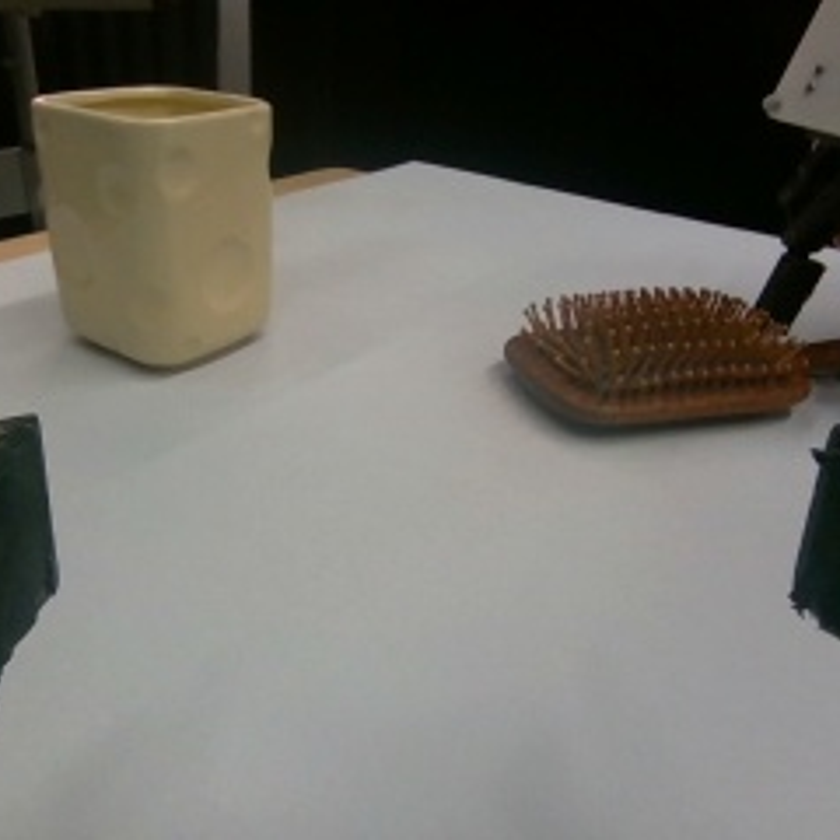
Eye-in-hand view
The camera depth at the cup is 30.7 centimeters.
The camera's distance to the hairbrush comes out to 32.1 centimeters.
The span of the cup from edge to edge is 9.9 centimeters.
